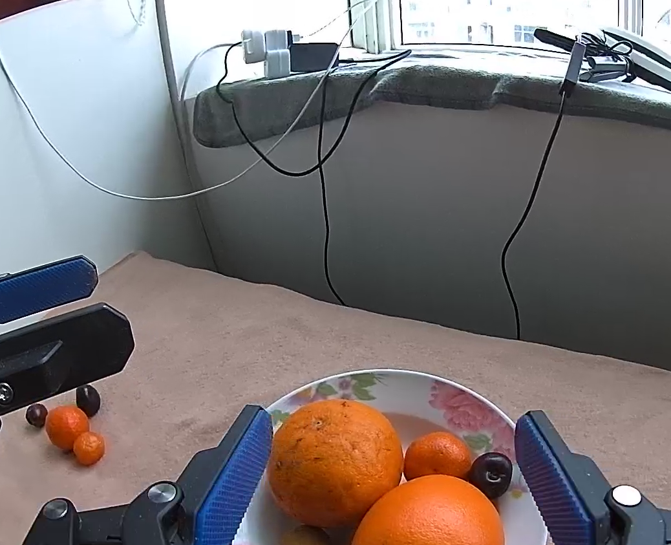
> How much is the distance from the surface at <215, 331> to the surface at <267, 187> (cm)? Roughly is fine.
23 centimeters
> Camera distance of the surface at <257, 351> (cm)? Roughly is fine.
32 centimeters
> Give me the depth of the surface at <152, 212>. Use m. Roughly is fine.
0.56 meters
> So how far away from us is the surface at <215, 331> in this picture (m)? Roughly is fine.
0.36 meters
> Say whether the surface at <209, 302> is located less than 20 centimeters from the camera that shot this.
no
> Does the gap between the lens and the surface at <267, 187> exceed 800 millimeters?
no
